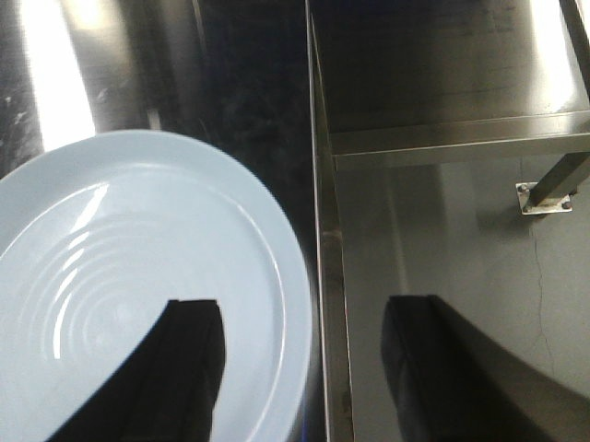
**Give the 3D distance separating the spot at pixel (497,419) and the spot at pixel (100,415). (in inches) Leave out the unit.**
2.4

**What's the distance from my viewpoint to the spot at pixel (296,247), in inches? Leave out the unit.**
8.1

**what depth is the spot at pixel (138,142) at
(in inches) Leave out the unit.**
9.5

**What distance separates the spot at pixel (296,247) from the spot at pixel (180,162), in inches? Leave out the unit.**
3.1

